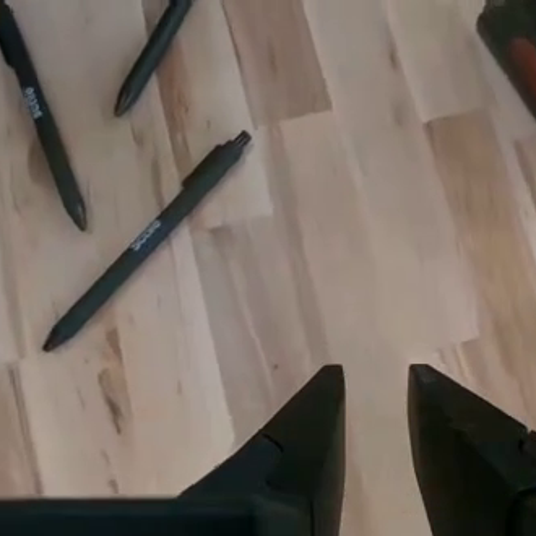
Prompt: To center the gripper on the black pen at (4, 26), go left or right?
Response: Left.

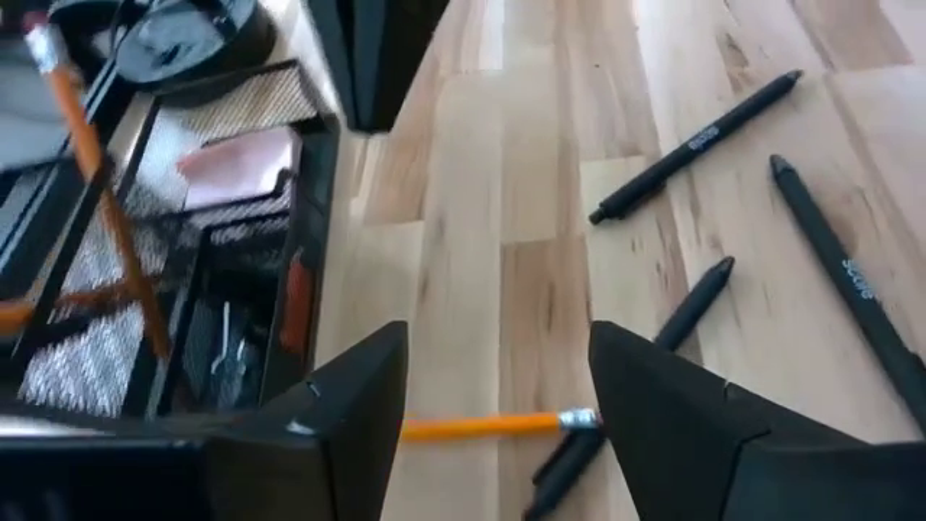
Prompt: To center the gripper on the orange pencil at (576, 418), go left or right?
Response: Right.

